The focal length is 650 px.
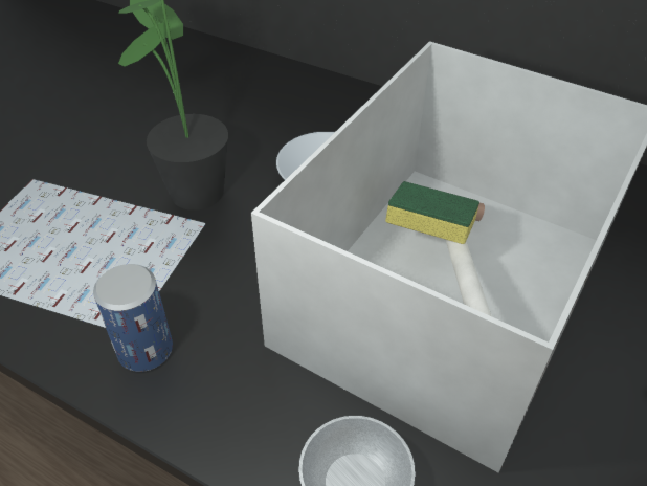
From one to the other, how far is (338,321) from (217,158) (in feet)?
1.14

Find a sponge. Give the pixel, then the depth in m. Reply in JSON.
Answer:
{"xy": [432, 212], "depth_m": 0.807}

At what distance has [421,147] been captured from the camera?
98.2 centimetres

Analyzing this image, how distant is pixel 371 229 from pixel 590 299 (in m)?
0.30

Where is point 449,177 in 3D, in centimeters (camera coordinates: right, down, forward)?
(19.2, -10.0, 98.8)

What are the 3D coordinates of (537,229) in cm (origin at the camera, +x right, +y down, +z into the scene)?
(30.6, -1.9, 92.8)

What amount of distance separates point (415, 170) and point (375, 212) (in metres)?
0.13

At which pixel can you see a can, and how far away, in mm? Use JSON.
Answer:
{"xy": [134, 316], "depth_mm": 688}

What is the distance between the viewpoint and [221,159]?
911 millimetres

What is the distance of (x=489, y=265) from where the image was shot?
34.60 inches

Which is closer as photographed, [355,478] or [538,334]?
[355,478]

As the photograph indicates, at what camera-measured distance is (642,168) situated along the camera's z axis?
1032 mm

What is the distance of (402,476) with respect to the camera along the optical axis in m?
0.66

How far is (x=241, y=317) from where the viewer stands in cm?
81.8

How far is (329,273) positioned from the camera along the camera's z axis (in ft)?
2.04

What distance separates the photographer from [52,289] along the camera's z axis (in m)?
0.85

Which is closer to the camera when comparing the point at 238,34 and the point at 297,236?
the point at 297,236

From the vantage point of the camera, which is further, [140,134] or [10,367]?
[140,134]

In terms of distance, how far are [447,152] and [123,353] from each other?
1.758ft
